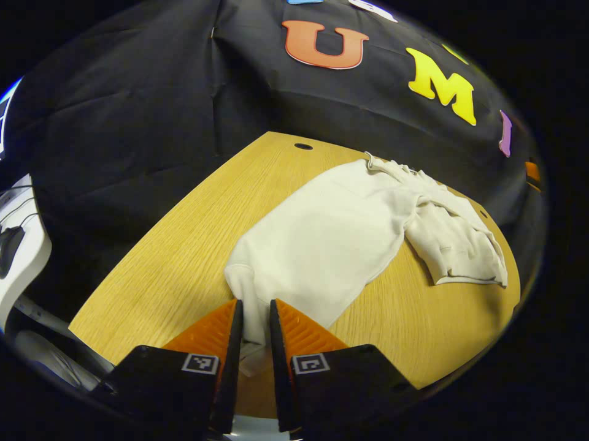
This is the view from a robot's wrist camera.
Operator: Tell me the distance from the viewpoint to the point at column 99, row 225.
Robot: 44.4 cm
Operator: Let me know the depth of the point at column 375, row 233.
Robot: 24.2 cm
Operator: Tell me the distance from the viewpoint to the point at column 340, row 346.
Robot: 8.1 cm
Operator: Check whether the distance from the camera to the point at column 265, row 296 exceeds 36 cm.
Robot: no
